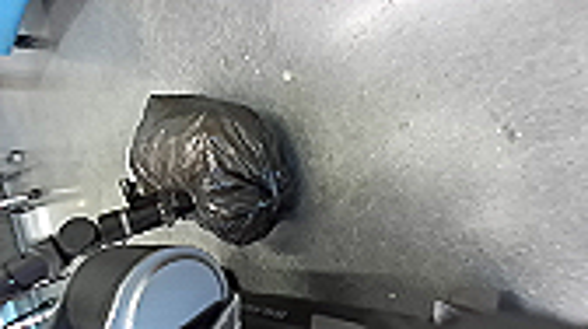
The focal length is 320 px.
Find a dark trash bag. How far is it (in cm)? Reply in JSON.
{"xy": [208, 148], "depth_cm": 49.2}
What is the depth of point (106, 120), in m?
1.10
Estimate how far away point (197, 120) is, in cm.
50.3
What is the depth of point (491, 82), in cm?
38.5
